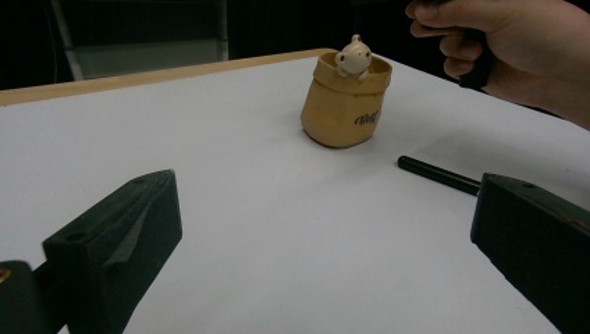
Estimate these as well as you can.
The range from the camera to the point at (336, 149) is 31 cm.
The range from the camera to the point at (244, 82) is 43 cm.
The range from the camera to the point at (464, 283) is 19 cm.
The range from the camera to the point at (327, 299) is 17 cm.
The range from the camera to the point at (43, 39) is 126 cm.
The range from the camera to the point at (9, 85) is 127 cm.
